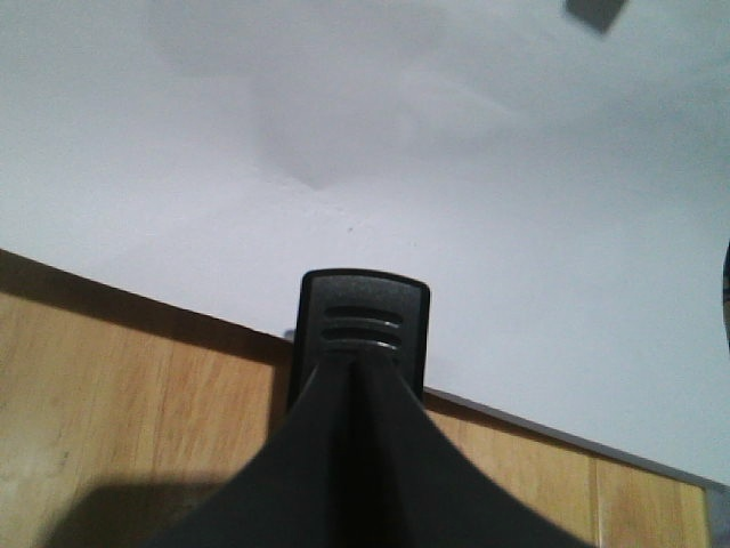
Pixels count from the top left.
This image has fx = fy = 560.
> Tell me how far into the scene pixel (584,293) sits, measured from the camera.
~225 millimetres.
> Tell me how far into the scene the paper at (376,148) sits, measured from the camera.
~239 millimetres.
> Tell me how far into the scene pixel (79,87) sits, measured from the camera.
~216 millimetres.
> Tell me how far into the scene pixel (346,51) sits, measured from the camera.
~252 millimetres.
> Tell me how far into the scene pixel (589,410) sits, measured from the camera.
~205 millimetres.
> Tell me how far into the scene pixel (335,416) sits, measured from the camera.
~88 millimetres.
